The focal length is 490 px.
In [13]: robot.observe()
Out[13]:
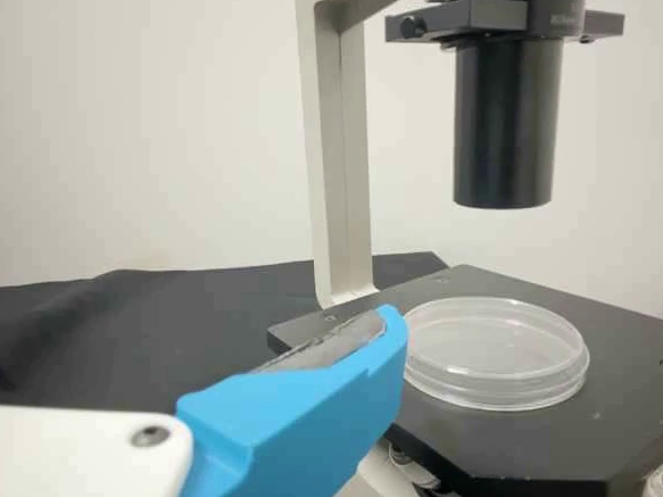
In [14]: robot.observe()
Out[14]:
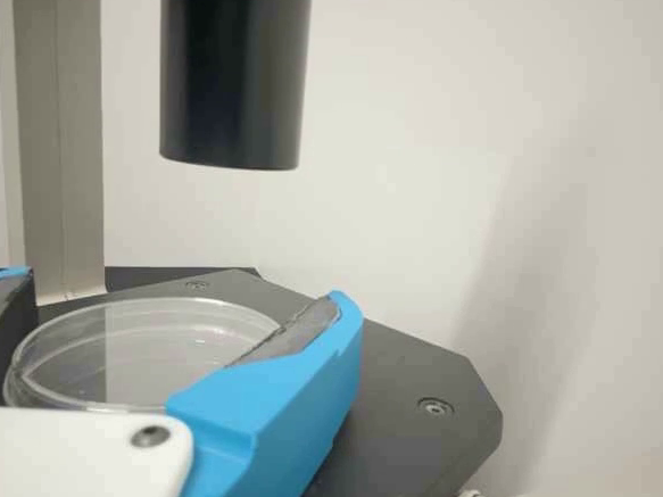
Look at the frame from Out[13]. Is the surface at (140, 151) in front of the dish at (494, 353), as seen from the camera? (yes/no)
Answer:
No.
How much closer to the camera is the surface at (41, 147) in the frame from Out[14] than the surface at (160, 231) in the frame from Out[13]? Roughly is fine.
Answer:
729 millimetres.
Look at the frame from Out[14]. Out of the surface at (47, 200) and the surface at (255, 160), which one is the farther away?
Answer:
The surface at (47, 200).
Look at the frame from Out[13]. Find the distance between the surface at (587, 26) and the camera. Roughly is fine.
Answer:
237 millimetres.
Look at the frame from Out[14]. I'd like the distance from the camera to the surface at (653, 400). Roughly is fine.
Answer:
245 millimetres.
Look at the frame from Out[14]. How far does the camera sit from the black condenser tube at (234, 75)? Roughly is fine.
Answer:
136 millimetres.
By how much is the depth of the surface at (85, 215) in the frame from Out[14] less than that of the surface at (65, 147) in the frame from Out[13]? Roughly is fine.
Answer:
661 millimetres.
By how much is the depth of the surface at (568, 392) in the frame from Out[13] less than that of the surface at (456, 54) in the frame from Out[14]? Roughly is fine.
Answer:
149 millimetres.
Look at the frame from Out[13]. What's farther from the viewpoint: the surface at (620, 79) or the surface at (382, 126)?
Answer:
The surface at (382, 126).
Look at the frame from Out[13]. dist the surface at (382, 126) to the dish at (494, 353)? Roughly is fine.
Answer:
683 millimetres.
